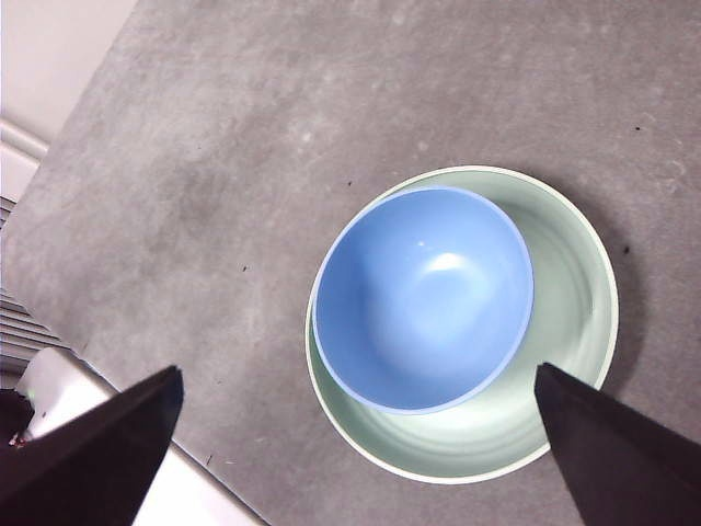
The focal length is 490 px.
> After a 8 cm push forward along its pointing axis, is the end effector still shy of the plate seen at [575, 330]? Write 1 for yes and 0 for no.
1
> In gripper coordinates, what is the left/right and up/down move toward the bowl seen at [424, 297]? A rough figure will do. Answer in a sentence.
Move the gripper 4 cm right and 8 cm down.
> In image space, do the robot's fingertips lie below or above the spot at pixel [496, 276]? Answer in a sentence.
In the picture, the robot's fingertips are below the spot at pixel [496, 276].
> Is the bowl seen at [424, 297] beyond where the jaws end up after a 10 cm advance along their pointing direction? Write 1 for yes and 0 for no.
1
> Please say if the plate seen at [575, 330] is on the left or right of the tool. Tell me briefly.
Right.
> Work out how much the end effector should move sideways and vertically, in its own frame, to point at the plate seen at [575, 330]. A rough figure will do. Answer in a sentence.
Go 13 cm right and 7 cm down.
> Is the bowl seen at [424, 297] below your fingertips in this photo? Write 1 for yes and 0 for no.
0.
